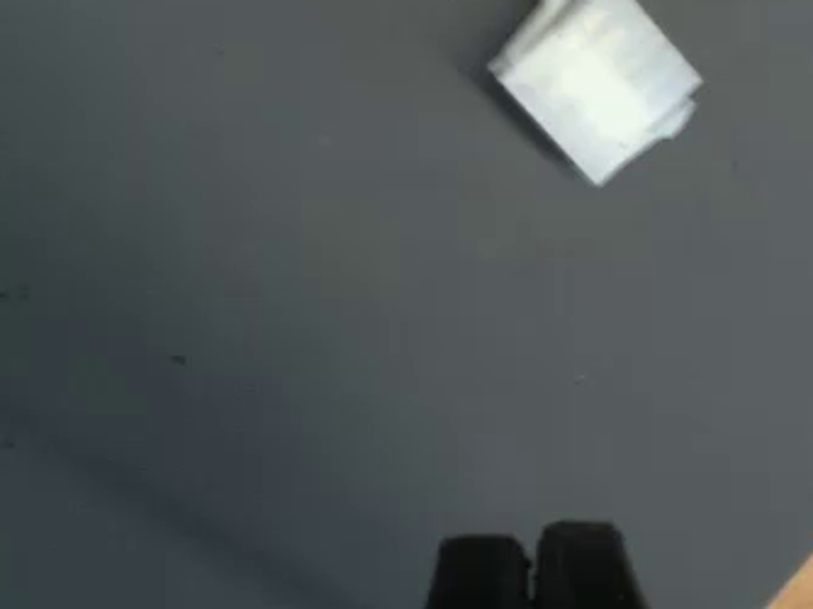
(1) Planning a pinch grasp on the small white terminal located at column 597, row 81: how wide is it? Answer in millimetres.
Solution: ~30 mm.
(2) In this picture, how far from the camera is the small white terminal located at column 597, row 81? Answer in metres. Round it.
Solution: ~0.23 m.
